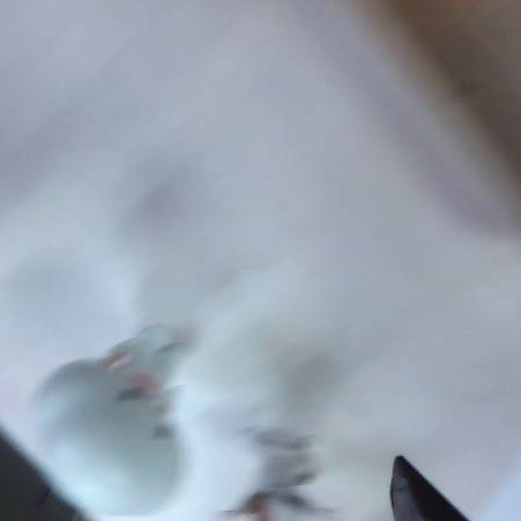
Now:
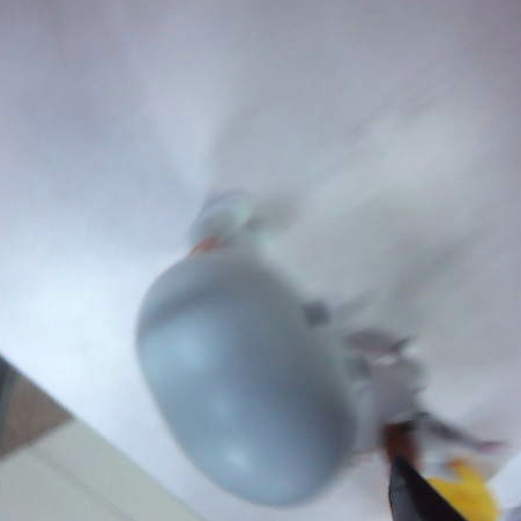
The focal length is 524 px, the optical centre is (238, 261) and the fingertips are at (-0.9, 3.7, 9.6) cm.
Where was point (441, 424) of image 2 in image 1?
[295, 494]
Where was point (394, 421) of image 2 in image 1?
[260, 491]
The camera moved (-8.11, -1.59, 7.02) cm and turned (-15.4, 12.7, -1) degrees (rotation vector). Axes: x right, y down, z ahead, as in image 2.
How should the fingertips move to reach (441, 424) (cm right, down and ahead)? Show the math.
Match in image 1: (295, 494)
Lens distortion: small
Without the rotation = (295, 494) rotated by (15.4, -12.7, 1) degrees = (175, 340)
Parallax in x = 175 - 441 = -266 px
Pixels from centre = 175 - 238 = -63 px
Depth = (focal length * move right - pixels from centre * move ahead) / parallax = (524 * (-8.11) - (-63) * 7.02) / (-266) = (-4249.64 - (-442.26)) / (-266) = -3807.38 / (-266) = 14.3 cm
Right of the camera = (x - centre x) * depth / focal length = (441 - 238) * 14.3 / 524 = 5.5 cm
Down from the camera = (y - centre y) * depth / focal length = (424 - 261) * 14.3 / 524 = 4.4 cm
From the fingertips = (right, down, depth) - fingertips = (5.5, 4.4, 14.3) - (-0.9, 3.7, 9.6) = (6.4, 0.7, 4.7) cm
Between the fingers? no
